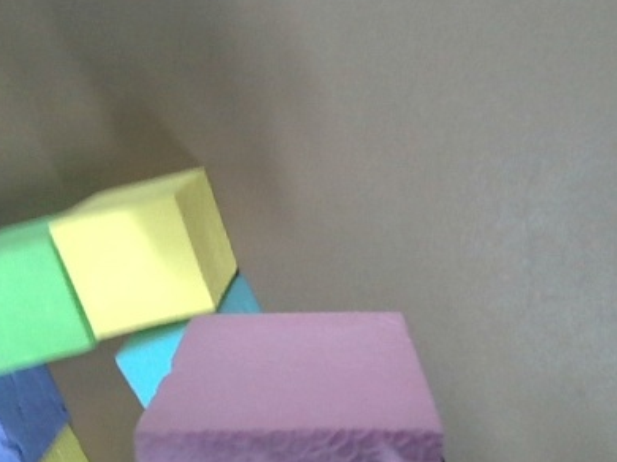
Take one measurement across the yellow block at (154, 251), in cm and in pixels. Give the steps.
Actual size ≈ 7.9 cm
Edges: (71, 280), (223, 229)
Size in pixels = √((223 - 71)² + (280 - 229)²) = 160 px
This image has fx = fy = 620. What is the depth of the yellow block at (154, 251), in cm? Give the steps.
Depth = focal length · actual size / size in pixels = 620 · 7.9 / 160 = 30.6 cm
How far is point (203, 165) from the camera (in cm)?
32.9
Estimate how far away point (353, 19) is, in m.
0.301
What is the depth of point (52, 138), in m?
0.327
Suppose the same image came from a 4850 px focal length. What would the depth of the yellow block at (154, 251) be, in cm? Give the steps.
Depth = focal length · actual size / size in pixels = 4850 · 7.9 / 160 = 239.5 cm
